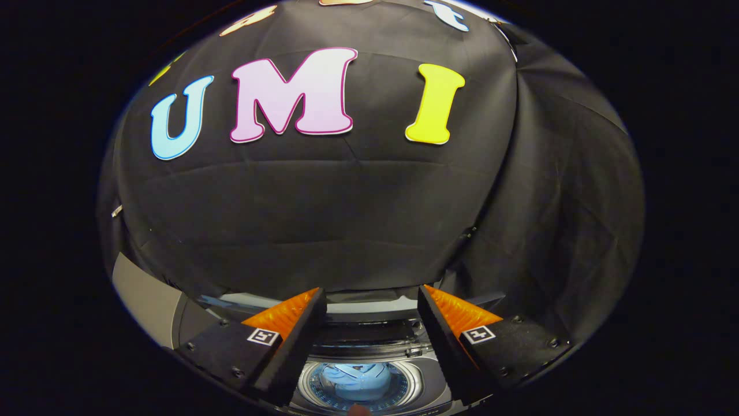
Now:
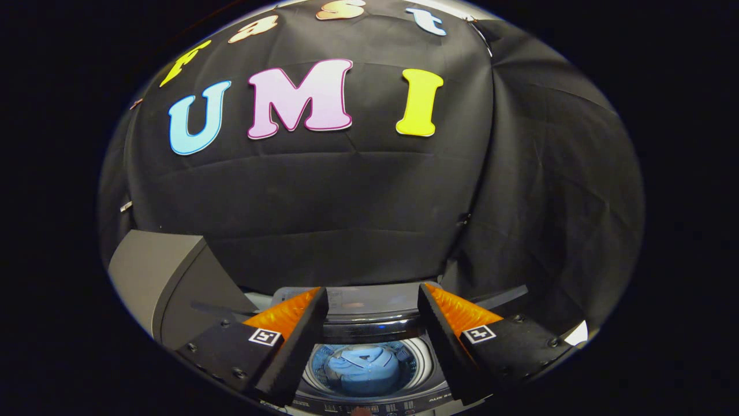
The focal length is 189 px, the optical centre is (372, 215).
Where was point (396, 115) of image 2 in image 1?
[407, 118]
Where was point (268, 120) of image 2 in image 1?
[253, 121]
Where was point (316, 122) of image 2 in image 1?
[309, 124]
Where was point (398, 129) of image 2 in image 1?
[407, 135]
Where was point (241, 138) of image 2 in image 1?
[223, 141]
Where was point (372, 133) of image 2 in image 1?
[376, 138]
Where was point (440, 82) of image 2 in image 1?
[461, 82]
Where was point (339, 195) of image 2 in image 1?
[335, 208]
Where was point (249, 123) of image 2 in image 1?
[232, 125]
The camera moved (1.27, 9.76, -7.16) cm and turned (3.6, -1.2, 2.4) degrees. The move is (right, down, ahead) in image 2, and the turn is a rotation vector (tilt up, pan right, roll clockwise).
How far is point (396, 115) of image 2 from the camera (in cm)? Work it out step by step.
Same point in image 1: (407, 118)
Lens distortion: too large to triangulate
Estimated depth ≈ 54.7 cm
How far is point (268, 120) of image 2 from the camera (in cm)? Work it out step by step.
Same point in image 1: (253, 121)
Lens distortion: too large to triangulate
Estimated depth ≈ 47.5 cm
